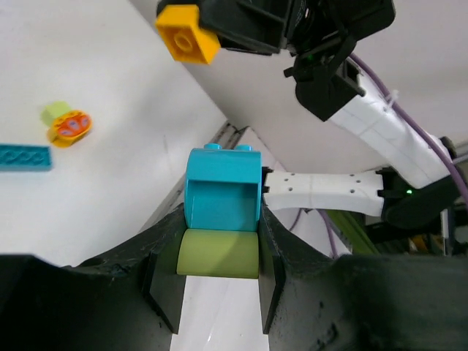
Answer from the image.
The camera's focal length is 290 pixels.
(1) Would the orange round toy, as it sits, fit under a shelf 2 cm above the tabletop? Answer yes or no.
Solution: No.
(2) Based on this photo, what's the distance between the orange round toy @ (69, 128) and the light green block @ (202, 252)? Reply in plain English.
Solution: Taking depth into account, the orange round toy @ (69, 128) and the light green block @ (202, 252) are 40.9 cm apart.
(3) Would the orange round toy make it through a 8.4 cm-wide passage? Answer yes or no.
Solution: Yes.
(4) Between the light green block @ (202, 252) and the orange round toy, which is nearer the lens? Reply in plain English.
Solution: Of the orange round toy and the light green block @ (202, 252), the one in front from the camera's view is the light green block.
